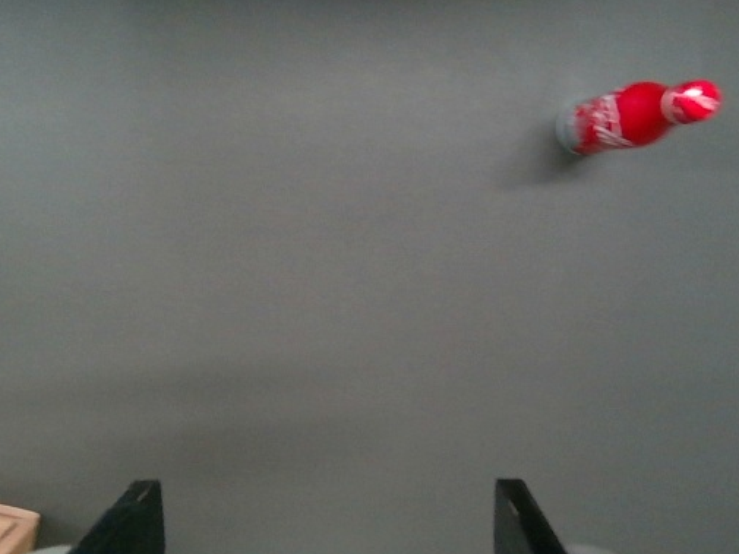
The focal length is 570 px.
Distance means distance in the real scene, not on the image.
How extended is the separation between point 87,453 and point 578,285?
54.3 cm

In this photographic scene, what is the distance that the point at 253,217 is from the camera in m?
0.55

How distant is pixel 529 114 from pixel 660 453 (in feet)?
1.32

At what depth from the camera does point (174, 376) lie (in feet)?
1.87

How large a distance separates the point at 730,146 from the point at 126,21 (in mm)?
604

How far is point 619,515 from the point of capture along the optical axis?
2.091 ft

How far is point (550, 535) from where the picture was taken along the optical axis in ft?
0.35

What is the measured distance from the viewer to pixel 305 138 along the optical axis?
0.55 meters

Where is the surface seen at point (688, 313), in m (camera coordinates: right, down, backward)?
(0.342, 0.039, -0.606)

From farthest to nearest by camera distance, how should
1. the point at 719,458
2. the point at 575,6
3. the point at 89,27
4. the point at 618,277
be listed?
the point at 719,458 > the point at 618,277 > the point at 575,6 > the point at 89,27

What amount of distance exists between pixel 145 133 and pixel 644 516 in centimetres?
67.9

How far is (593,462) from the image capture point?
62.4 centimetres

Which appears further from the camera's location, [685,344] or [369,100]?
[685,344]

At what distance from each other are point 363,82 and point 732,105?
372 millimetres

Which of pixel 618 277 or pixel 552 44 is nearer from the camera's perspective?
pixel 552 44

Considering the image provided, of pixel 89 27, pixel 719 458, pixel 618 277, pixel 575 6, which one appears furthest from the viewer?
pixel 719 458

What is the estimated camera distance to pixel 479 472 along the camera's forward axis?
0.61 m

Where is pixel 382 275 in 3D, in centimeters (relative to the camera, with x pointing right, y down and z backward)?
(1.3, -0.1, -57.2)

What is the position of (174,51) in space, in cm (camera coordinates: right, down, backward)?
(-18.1, -21.0, -52.5)

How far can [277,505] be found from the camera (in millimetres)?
600

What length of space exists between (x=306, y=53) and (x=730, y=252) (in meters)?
0.48

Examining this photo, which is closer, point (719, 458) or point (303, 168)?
point (303, 168)

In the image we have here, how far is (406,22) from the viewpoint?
53.7 centimetres
